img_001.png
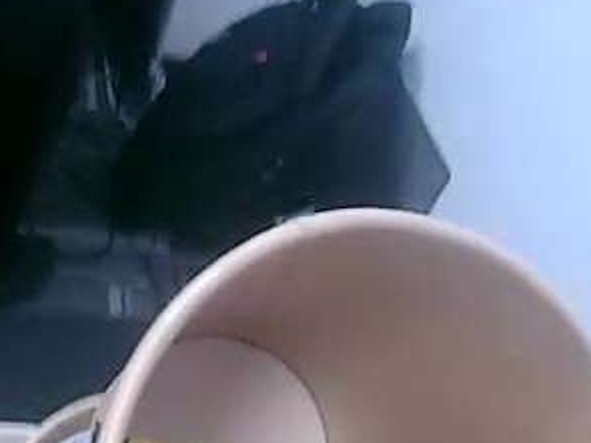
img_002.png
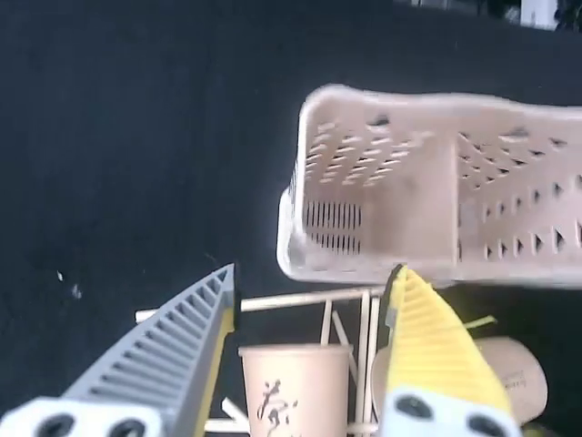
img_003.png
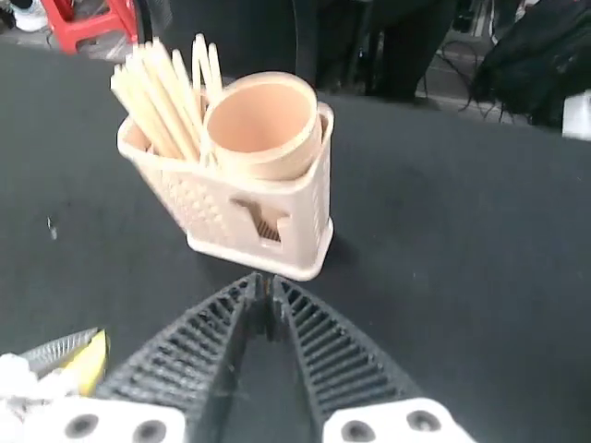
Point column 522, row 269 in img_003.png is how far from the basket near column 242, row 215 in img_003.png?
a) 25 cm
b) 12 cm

a

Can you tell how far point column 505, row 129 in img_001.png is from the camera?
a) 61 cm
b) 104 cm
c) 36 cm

b

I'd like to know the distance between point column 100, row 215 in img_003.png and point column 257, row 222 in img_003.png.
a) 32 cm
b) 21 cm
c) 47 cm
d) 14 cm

b

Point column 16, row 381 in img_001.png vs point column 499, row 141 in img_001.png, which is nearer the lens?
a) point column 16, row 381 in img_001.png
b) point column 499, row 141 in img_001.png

a

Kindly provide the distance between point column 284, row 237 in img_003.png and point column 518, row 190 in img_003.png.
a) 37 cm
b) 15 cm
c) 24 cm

c

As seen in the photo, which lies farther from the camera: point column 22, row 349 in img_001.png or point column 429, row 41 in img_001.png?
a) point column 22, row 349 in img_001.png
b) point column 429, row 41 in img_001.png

b

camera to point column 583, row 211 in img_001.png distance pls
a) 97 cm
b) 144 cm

a

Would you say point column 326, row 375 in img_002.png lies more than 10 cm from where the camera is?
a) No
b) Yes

b

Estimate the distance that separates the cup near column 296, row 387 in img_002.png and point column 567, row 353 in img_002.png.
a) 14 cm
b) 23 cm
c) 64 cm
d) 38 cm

b

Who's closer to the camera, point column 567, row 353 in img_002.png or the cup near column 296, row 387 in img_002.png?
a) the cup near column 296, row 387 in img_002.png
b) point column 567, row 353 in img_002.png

a

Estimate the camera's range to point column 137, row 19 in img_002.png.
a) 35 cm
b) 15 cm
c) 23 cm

a

